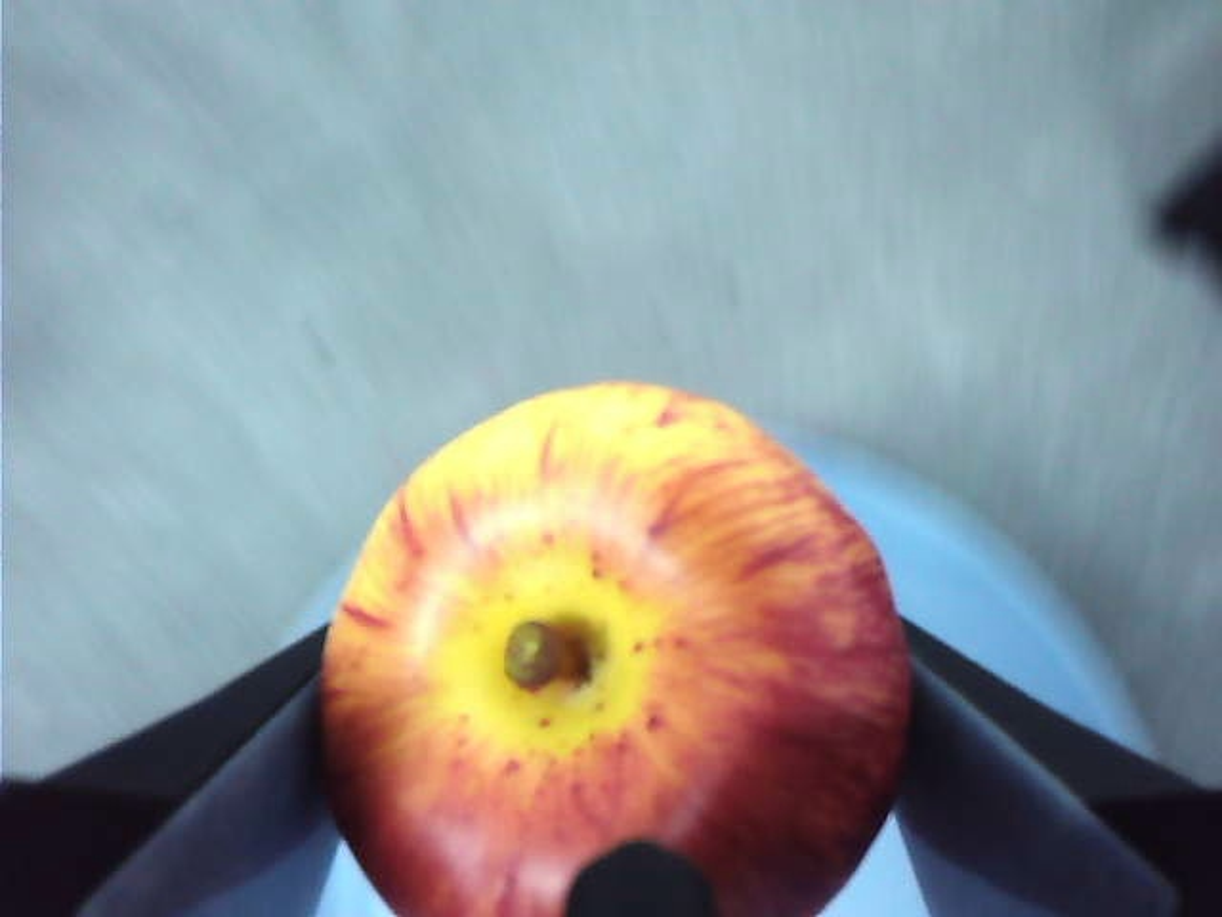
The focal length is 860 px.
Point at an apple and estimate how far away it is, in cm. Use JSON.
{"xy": [617, 629], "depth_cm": 8.5}
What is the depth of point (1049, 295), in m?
0.251
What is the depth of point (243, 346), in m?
0.245
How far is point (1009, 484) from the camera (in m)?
0.232
